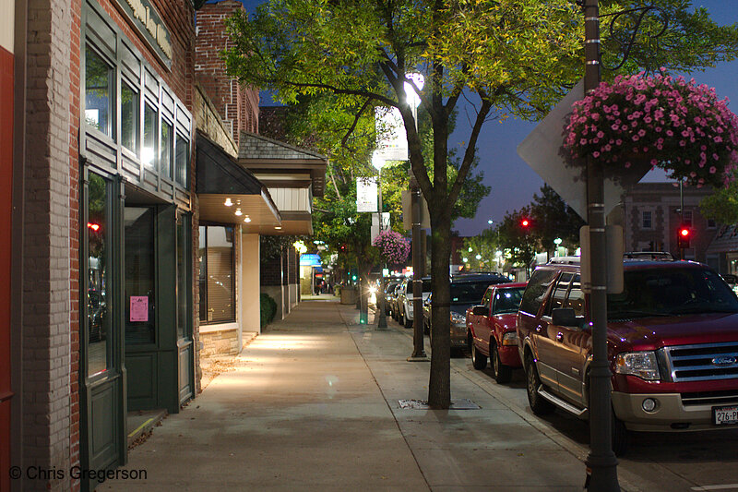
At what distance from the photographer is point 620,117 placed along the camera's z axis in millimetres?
6117

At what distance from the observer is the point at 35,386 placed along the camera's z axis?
224 inches

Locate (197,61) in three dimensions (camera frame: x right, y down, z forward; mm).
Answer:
(-4462, -4811, 20609)

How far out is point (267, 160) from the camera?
20688 mm

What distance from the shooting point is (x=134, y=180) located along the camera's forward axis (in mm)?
8125

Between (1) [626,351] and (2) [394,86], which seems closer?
(1) [626,351]

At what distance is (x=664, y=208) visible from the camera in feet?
205

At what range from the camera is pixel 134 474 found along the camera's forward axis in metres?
7.25

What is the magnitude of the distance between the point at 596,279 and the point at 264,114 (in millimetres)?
36879

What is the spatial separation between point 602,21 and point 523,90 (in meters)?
1.54

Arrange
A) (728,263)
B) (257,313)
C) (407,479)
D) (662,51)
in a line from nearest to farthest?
1. (407,479)
2. (662,51)
3. (257,313)
4. (728,263)

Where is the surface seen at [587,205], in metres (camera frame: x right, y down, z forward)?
(1.78, -0.33, 6.44)

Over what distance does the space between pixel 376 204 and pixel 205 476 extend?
21837 mm

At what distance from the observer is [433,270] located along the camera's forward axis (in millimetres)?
11172

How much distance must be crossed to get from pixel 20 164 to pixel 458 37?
6295 millimetres

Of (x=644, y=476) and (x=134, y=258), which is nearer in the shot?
(x=644, y=476)

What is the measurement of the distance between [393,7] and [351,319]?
927 inches

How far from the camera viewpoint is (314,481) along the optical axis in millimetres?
7016

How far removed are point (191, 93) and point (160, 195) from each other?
323cm

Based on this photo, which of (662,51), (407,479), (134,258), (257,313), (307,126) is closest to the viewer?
(407,479)

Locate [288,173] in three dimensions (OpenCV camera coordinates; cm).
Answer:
(-216, -195, 2111)

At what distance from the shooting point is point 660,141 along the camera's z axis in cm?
602

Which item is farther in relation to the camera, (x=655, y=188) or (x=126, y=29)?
(x=655, y=188)
